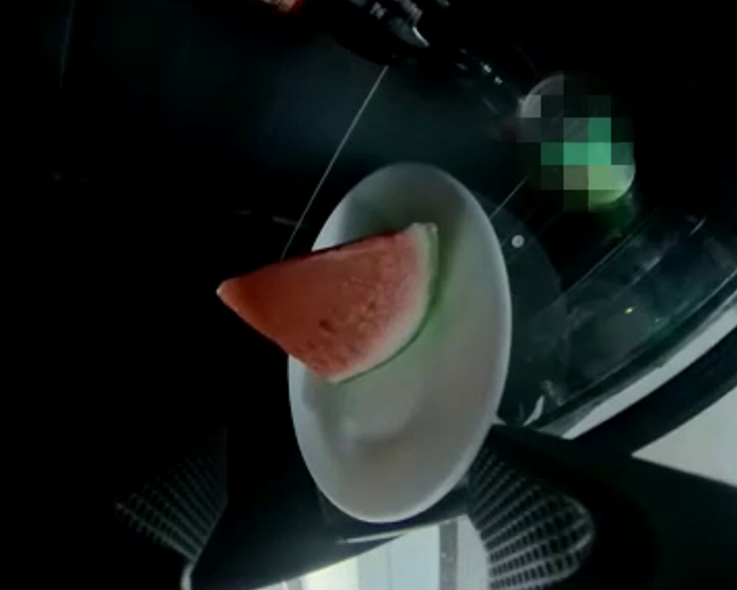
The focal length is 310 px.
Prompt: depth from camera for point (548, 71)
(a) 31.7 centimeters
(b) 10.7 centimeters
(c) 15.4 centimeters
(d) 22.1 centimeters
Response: c

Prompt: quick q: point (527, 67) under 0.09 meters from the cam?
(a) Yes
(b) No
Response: b

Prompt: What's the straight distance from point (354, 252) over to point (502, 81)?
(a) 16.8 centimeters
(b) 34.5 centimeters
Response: a

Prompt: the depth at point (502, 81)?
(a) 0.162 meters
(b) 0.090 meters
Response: a

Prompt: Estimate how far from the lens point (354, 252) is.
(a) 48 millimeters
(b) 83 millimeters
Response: b

